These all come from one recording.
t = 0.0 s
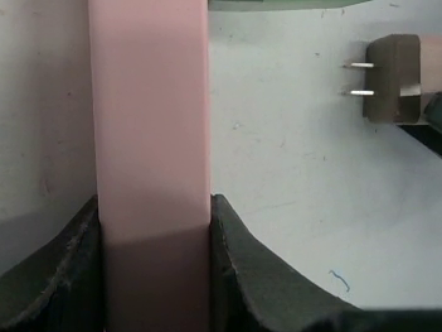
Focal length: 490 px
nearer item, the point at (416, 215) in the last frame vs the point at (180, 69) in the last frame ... point at (180, 69) in the last frame
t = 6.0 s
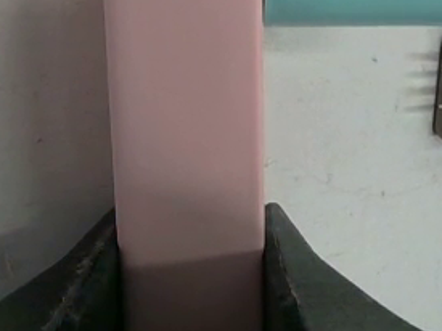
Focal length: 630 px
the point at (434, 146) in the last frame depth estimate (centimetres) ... 24
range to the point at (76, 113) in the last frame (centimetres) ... 14
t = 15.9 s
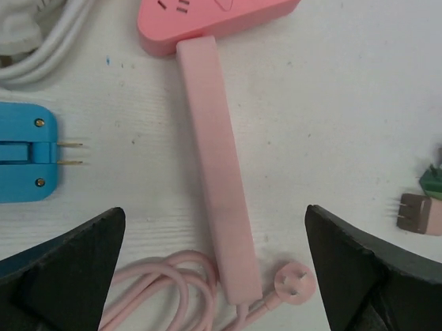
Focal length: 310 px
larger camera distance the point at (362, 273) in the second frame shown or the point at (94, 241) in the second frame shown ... point at (362, 273) in the second frame shown
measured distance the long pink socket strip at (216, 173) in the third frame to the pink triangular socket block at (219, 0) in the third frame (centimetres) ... 12
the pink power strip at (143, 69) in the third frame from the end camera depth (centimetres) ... 11
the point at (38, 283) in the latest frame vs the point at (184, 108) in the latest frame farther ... point at (184, 108) in the latest frame
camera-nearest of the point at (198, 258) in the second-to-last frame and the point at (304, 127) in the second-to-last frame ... point at (198, 258) in the second-to-last frame
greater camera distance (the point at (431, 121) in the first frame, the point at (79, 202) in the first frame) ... point at (431, 121) in the first frame
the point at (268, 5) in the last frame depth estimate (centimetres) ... 22
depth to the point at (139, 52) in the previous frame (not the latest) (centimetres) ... 10
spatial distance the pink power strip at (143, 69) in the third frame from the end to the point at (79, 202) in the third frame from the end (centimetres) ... 6
